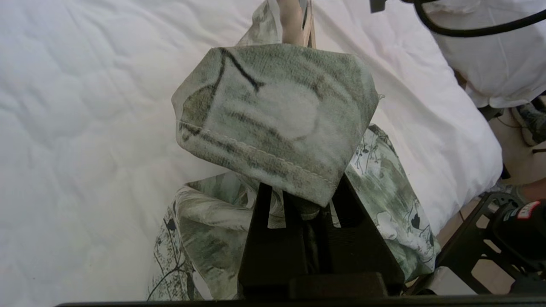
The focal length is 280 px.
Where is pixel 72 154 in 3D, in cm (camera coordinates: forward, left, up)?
(32.5, 23.9, 0.4)

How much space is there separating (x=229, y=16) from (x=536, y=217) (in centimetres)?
55.7

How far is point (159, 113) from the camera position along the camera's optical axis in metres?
0.36

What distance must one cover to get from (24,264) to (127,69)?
250 millimetres

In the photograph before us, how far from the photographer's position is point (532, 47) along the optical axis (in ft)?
2.60

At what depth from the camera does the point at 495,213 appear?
0.50m

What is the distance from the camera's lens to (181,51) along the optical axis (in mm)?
394

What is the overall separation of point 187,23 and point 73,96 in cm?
18.3

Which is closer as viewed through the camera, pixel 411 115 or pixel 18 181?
pixel 18 181

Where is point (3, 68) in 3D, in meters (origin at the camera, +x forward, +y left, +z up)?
(0.324, 0.321, 0.107)

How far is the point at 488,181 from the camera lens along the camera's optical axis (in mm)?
526

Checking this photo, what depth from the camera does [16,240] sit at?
0.28m

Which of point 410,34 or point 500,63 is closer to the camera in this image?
point 410,34

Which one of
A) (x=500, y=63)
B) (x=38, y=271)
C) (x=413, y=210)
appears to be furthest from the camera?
(x=500, y=63)

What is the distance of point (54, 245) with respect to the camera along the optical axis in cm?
29.2

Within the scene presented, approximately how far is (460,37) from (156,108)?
3.317 feet

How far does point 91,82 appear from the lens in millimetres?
349

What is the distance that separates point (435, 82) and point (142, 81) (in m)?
0.47

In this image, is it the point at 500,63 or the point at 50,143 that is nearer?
the point at 50,143

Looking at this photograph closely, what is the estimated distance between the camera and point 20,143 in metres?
0.31

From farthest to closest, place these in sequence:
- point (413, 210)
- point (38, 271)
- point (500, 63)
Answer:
point (500, 63), point (413, 210), point (38, 271)

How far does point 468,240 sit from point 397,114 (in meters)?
0.26

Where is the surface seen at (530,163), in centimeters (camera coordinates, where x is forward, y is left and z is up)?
(139.3, -131.0, -2.5)
